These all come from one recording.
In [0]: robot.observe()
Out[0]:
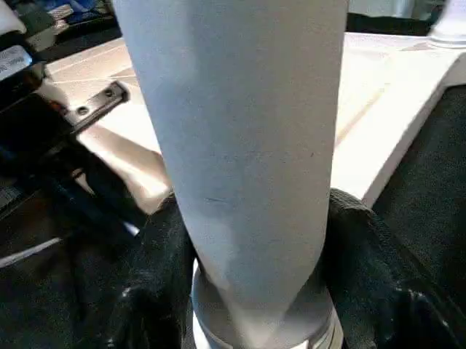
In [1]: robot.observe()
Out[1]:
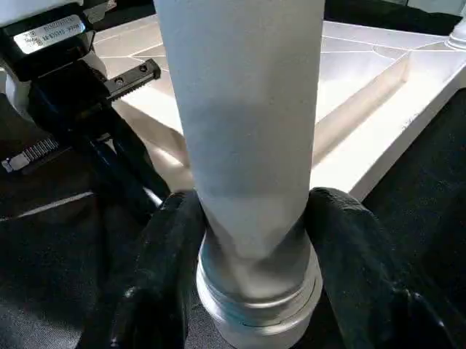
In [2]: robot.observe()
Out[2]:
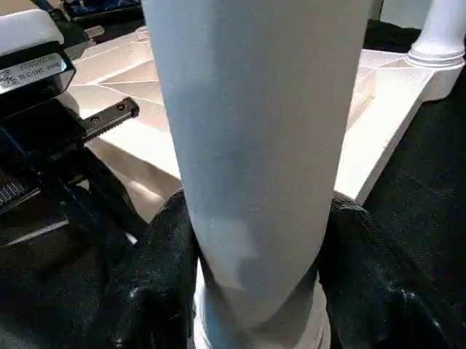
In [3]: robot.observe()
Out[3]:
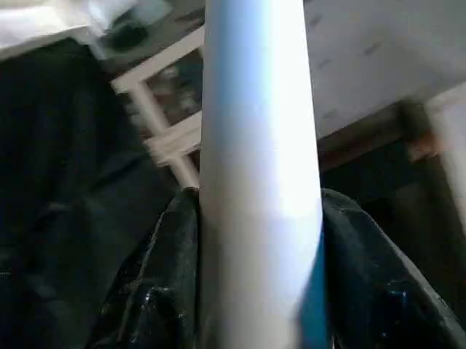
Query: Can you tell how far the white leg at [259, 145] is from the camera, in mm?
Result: The white leg at [259, 145] lies at roughly 91 mm from the camera.
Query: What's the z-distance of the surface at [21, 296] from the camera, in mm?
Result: The surface at [21, 296] lies at roughly 212 mm from the camera.
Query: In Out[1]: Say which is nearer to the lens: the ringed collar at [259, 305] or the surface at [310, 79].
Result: When the ringed collar at [259, 305] and the surface at [310, 79] are compared by distance to the camera, the closer is the surface at [310, 79].
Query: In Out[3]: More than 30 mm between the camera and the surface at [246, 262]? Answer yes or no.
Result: yes
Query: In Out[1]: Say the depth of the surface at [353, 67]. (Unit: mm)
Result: The estimated depth of the surface at [353, 67] from the camera is 371 mm.
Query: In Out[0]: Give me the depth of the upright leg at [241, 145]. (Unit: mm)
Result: The distance between the lens and the upright leg at [241, 145] is 55 mm.
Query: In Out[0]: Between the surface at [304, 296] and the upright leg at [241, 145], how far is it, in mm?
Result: The surface at [304, 296] lies at a distance from the upright leg at [241, 145] of about 54 mm.
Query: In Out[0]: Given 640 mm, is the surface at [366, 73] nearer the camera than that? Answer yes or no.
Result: yes
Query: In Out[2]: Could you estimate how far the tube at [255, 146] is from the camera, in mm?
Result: From where the picture was taken, the tube at [255, 146] is about 57 mm away.
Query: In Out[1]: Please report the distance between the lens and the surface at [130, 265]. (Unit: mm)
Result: Measured from the camera, the surface at [130, 265] is 68 mm away.
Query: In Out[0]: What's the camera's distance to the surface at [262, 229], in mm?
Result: The depth of the surface at [262, 229] is 68 mm.
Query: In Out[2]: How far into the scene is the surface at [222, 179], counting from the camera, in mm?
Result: The z-distance from the camera to the surface at [222, 179] is 64 mm.
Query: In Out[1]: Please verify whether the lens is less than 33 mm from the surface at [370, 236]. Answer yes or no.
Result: no
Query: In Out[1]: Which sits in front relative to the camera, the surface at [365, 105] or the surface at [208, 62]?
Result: From the camera's viewpoint, the closer of the surface at [365, 105] and the surface at [208, 62] is the surface at [208, 62].
